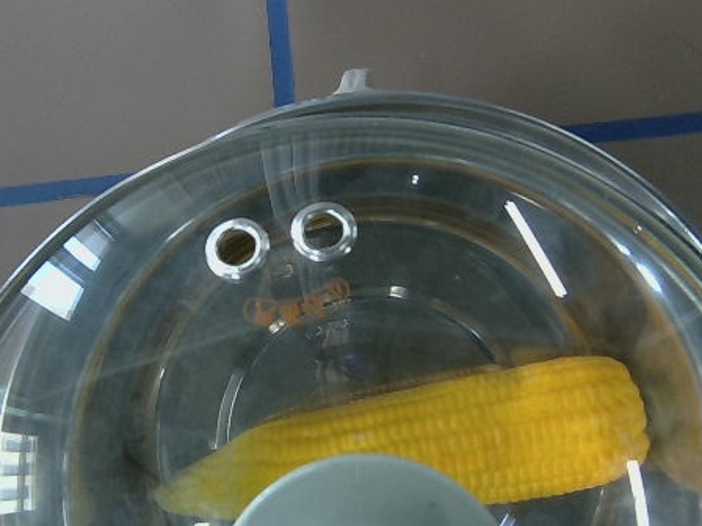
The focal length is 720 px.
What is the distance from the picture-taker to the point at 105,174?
1.165 feet

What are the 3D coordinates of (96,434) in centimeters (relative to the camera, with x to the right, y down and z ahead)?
(-8.6, 5.8, 23.9)

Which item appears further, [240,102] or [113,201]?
[240,102]

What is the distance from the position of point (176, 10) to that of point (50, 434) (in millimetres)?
227

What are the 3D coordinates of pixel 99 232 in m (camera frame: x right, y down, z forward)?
(-0.077, -0.009, 0.218)

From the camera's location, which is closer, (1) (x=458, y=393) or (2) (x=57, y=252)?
(2) (x=57, y=252)

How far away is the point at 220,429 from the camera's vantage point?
284 mm

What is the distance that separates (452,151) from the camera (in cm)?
22.8

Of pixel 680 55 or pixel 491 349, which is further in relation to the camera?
pixel 680 55

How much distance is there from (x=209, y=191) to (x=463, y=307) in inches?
4.37

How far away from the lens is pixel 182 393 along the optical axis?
10.69 inches

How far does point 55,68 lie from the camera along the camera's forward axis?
1.179 ft

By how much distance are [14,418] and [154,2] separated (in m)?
0.230

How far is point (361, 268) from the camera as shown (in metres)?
0.279

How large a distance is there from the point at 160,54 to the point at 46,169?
81mm

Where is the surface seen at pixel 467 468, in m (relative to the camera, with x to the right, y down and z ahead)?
(0.040, 0.071, 0.249)

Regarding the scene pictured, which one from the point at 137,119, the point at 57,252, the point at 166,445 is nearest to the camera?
the point at 57,252

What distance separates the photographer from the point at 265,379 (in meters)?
0.293

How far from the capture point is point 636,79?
36.0cm

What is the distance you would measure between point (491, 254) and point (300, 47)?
0.523ft

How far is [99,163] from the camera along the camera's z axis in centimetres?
35.5

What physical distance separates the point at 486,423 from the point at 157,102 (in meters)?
0.224

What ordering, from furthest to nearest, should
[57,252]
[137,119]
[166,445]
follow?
[137,119]
[166,445]
[57,252]
